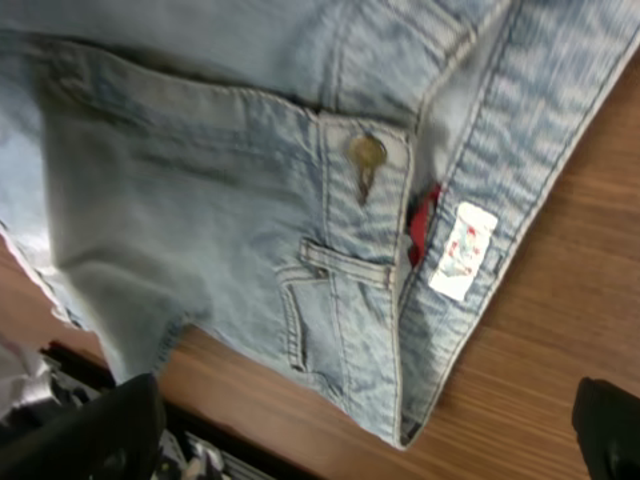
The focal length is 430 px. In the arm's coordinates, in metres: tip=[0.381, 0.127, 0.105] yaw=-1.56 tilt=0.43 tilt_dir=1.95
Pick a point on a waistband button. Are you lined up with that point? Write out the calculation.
Waistband button: pixel (366, 154)
Going straight down, the gripper lands at: (485, 185)
Error right in the image ≈ -0.051 m
Error up in the image ≈ 0.009 m
Image right, in the arm's axes = (cos(yaw), sin(yaw)) = (cos(-1.56), sin(-1.56)) = (0.011, -1.000)
Image up, in the arm's axes = (-sin(yaw), cos(yaw)) = (1.000, 0.011)
Move = error right × image right + error up × image up = -0.051 × (0.011, -1.000) + 0.009 × (1.000, 0.011) = (0.008, 0.051) m
Target = tip + move = (0.381, 0.127) + (0.008, 0.051) = (0.389, 0.178) m
Distance to move = √(0.008² + 0.051²) = 0.052 m
Lined up (within 0.02 m)? 0.052 ≥ 0.02, so no
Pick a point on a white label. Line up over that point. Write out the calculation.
White label: pixel (462, 250)
Going straight down, the gripper lands at: (485, 185)
Error right in the image ≈ -0.005 m
Error up in the image ≈ -0.033 m
Image right, in the arm's axes = (cos(yaw), sin(yaw)) = (cos(-1.56), sin(-1.56)) = (0.011, -1.000)
Image up, in the arm's axes = (-sin(yaw), cos(yaw)) = (1.000, 0.011)
Move = error right × image right + error up × image up = -0.005 × (0.011, -1.000) + (-0.033) × (1.000, 0.011) = (-0.033, 0.005) m
Target = tip + move = (0.381, 0.127) + (-0.033, 0.005) = (0.348, 0.132) m
Distance to move = √((-0.033)² + 0.005²) = 0.033 m
Already lined up (within 0.02 m)? 0.033 ≥ 0.02, so no
